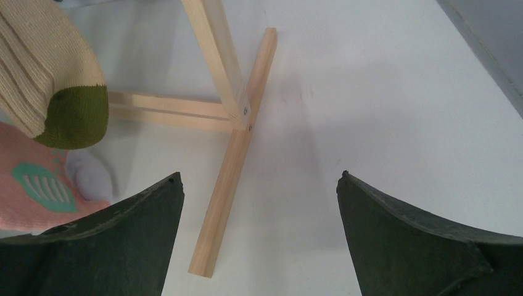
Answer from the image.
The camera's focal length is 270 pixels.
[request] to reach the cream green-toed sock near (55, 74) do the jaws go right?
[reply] No.
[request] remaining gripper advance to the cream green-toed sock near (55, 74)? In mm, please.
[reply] 68
